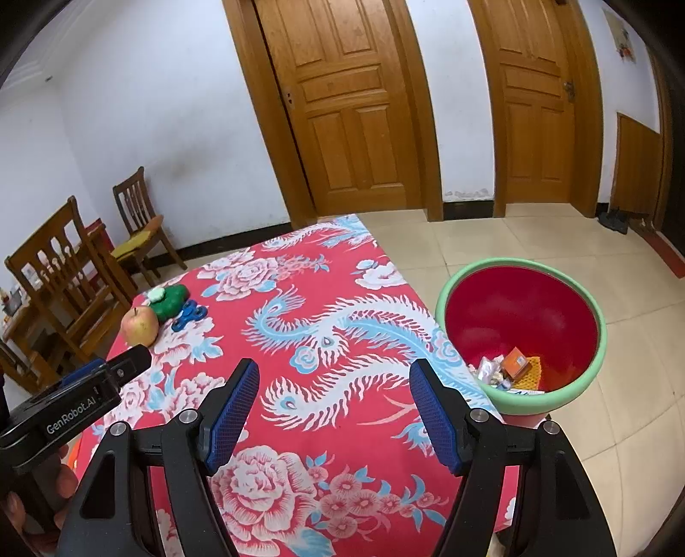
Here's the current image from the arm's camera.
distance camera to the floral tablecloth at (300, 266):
16.9 inches.
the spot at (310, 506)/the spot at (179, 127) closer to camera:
The spot at (310, 506).
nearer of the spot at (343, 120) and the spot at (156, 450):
The spot at (156, 450).
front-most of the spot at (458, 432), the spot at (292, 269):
The spot at (458, 432).
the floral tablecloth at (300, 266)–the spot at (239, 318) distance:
5.2 inches.
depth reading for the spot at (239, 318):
14.2 inches.
